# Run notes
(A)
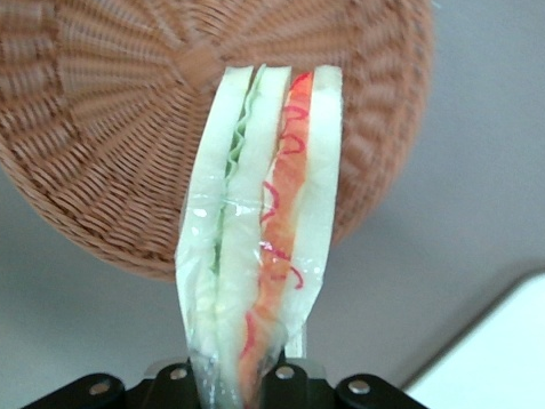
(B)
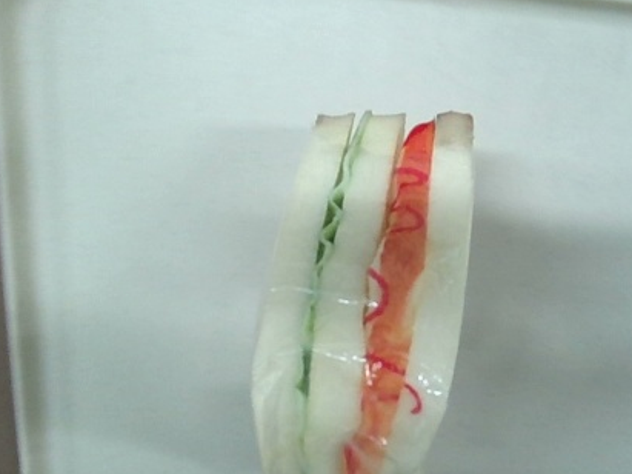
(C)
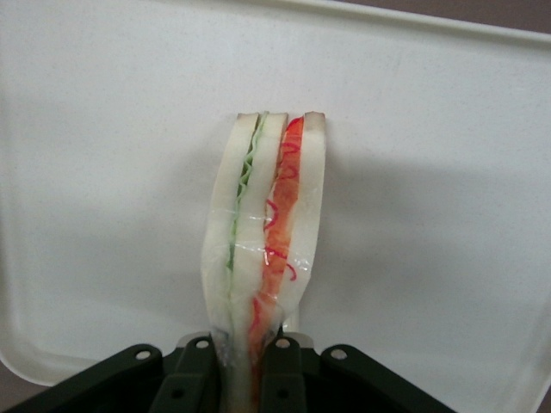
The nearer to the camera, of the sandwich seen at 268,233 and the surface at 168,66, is the sandwich seen at 268,233.
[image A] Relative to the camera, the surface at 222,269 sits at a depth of 0.135m.
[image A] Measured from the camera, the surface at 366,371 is 0.380m away.
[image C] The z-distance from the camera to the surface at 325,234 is 0.204m.
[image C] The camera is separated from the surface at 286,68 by 0.177m.
